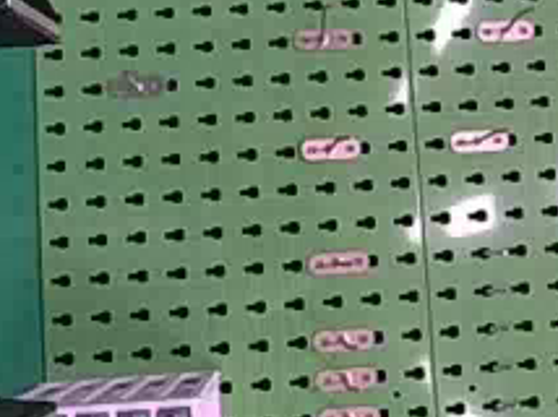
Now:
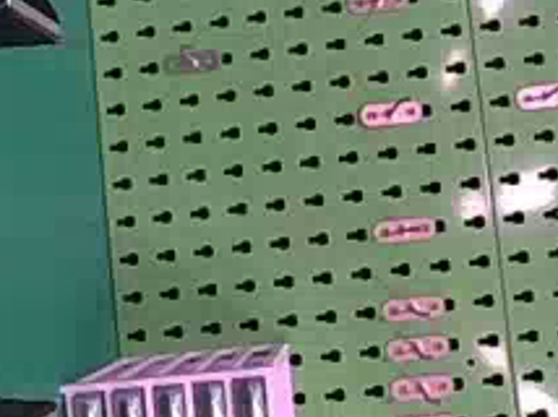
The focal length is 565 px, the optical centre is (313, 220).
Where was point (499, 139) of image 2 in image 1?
[432, 179]
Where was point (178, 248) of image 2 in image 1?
[112, 272]
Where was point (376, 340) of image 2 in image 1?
[306, 370]
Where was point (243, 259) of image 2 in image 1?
[178, 285]
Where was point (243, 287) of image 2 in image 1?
[177, 314]
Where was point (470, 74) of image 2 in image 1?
[408, 115]
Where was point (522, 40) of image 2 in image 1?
[458, 86]
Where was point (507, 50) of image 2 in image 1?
[443, 95]
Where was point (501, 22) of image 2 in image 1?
[439, 68]
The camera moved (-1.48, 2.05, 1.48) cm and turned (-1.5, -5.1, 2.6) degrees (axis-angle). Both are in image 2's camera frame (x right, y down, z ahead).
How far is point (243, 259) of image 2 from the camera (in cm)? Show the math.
In image 1: (178, 285)
Lens distortion: small
With the camera's turn undone = (178, 285) rotated by (1.5, 5.1, -2.6) degrees = (233, 274)
Shift in y = 274 − 259 = 15 px
Pixels from centre = 274 − 220 = 54 px
Depth = (focal length × move down − pixels from centre × move ahead) / shift = (565 × 2.05 − 54 × 1.48) / 15 = (1158.25 − 79.92) / 15 = 1078.33 / 15 = 71.9 cm
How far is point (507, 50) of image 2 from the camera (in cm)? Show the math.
In image 1: (443, 95)
Lens distortion: small
With the camera's turn undone = (443, 95) rotated by (1.5, 5.1, -2.6) degrees = (492, 69)
Shift in y = 69 − 50 = 19 px
Pixels from centre = 69 − 220 = -151 px
Depth = (focal length × move down − pixels from centre × move ahead) / shift = (565 × 2.05 − (-151) × 1.48) / 19 = (1158.25 − (-223.48)) / 19 = 1381.73 / 19 = 72.7 cm
